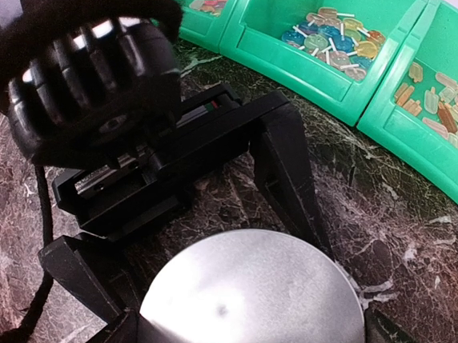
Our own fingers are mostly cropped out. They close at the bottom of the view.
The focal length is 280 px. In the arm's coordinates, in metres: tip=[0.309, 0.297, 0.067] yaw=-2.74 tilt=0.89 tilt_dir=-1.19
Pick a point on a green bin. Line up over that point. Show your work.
Green bin: at (447, 43)
Spot straight below the gripper: (249, 327)
Gap right in the image ~ 0.205 m
Gap up in the image ~ 0.228 m
Image right, in the arm's axes = (cos(yaw), sin(yaw)) = (cos(-2.74), sin(-2.74)) = (-0.920, -0.391)
Image up, in the arm's axes = (-sin(yaw), cos(yaw)) = (0.391, -0.920)
Move = gap right * image right + gap up * image up = 0.205 * (-0.920, -0.391) + 0.228 * (0.391, -0.920) = (-0.099, -0.290) m
Target = tip + move = (0.309, 0.297) + (-0.099, -0.290) = (0.210, 0.007) m
Distance to move = sqrt((-0.099)**2 + (-0.290)**2) = 0.306 m
Already lined up (within 0.02 m)? 0.306 >= 0.02, so no
